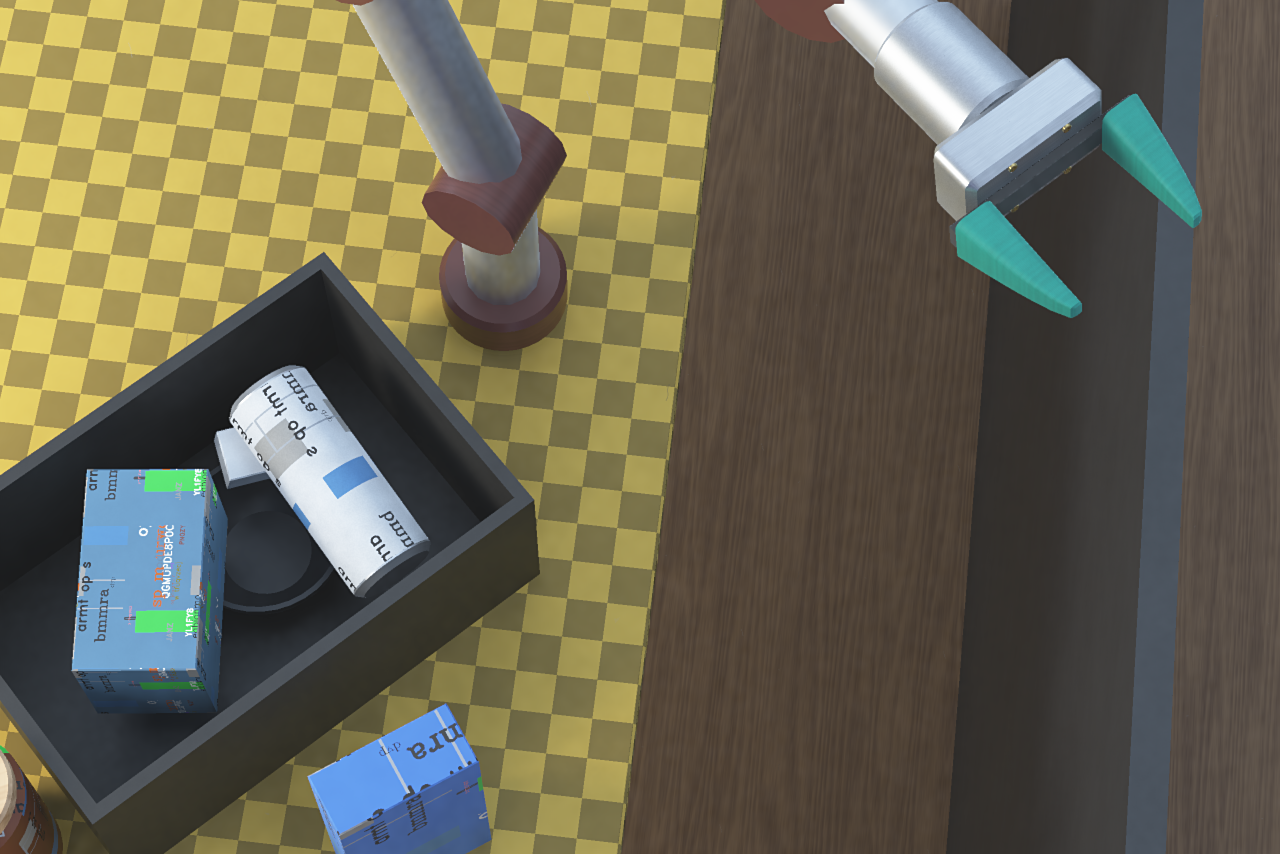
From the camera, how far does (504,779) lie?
1642 mm

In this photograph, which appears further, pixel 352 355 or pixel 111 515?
pixel 352 355

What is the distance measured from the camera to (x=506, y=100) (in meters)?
1.822

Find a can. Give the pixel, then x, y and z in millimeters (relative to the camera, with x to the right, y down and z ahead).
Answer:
(329, 481), at (-176, 31, 1592)

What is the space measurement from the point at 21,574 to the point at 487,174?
380 millimetres

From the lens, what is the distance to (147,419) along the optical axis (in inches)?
64.48

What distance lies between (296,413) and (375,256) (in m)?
0.204

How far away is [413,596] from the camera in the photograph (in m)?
1.571

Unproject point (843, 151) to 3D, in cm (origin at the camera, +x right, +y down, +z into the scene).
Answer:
(19.8, -26.8, 273.4)

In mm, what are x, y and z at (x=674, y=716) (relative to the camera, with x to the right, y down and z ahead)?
(31, 258, 2506)

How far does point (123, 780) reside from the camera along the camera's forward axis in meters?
1.637

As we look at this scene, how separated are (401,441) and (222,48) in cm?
30.7

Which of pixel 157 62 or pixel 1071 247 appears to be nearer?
pixel 157 62

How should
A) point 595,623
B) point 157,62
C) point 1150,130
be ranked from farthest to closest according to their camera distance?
point 157,62 > point 595,623 > point 1150,130

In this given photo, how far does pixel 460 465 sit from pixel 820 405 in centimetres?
101.5

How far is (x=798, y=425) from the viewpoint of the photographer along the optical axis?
2619mm

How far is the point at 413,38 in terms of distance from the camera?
4.860ft

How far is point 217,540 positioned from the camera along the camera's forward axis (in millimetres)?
1620
